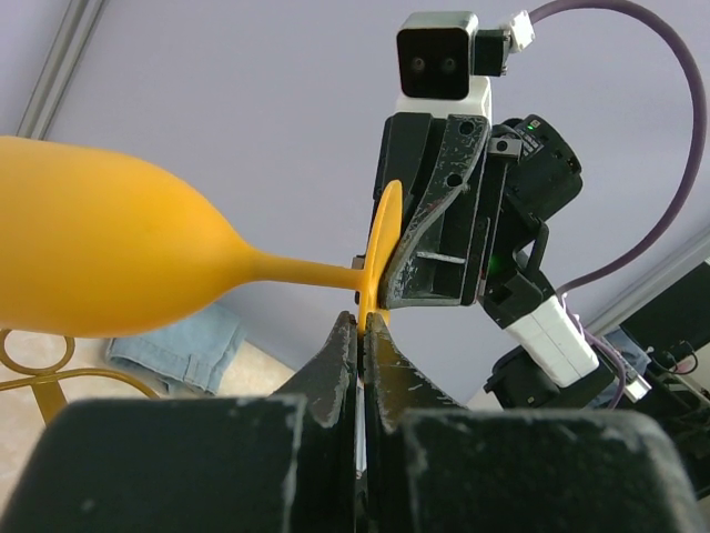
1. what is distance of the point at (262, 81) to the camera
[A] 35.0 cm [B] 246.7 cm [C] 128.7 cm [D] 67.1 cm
D
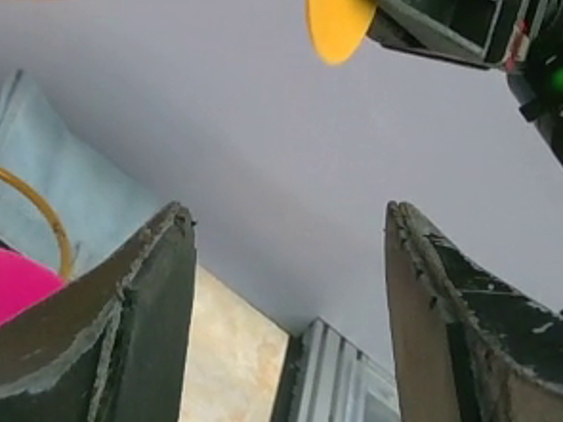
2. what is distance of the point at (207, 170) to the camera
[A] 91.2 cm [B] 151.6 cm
A
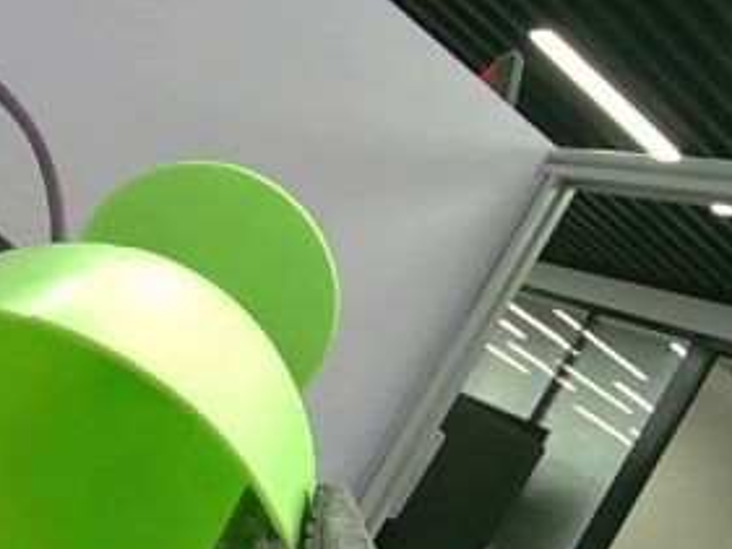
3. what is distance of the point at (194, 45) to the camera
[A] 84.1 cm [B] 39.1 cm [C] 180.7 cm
A
